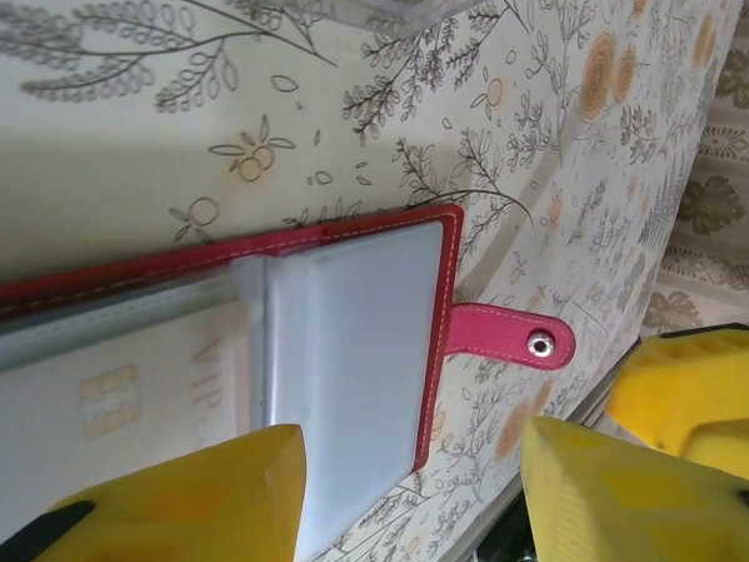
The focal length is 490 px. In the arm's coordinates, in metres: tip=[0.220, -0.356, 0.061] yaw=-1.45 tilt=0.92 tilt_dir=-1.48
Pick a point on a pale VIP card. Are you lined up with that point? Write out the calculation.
Pale VIP card: pixel (106, 409)
Where the gripper would land if lowered vertically: (290, 372)
Error right in the picture ≈ -0.036 m
Error up in the picture ≈ 0.016 m (measured in the arm's xy plane; from this camera angle, the point appears below the landing spot)
Picture right, in the arm's axes = (cos(yaw), sin(yaw)) = (cos(-1.45), sin(-1.45)) = (0.121, -0.993)
Picture up, in the arm's axes = (-sin(yaw), cos(yaw)) = (0.993, 0.121)
Move = error right × picture right + error up × picture up = -0.036 × (0.121, -0.993) + 0.016 × (0.993, 0.121) = (0.012, 0.038) m
Target = tip + move = (0.220, -0.356) + (0.012, 0.038) = (0.232, -0.318) m
Length of the move = √(0.012² + 0.038²) = 0.040 m
Lined up (within 0.02 m)? 0.040 ≥ 0.02, so no
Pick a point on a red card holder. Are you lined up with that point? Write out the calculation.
Red card holder: pixel (527, 339)
Where the gripper would land if lowered vertically: (290, 372)
Error right in the picture ≈ 0.090 m
Error up in the picture ≈ -0.033 m (measured in the arm's xy plane; from this camera angle, the point appears above the landing spot)
Picture right, in the arm's axes = (cos(yaw), sin(yaw)) = (cos(-1.45), sin(-1.45)) = (0.121, -0.993)
Picture up, in the arm's axes = (-sin(yaw), cos(yaw)) = (0.993, 0.121)
Move = error right × picture right + error up × picture up = 0.090 × (0.121, -0.993) + (-0.033) × (0.993, 0.121) = (-0.022, -0.093) m
Target = tip + move = (0.220, -0.356) + (-0.022, -0.093) = (0.198, -0.449) m
Length of the move = √((-0.022)² + (-0.093)²) = 0.096 m
Lined up (within 0.02 m)? 0.096 ≥ 0.02, so no
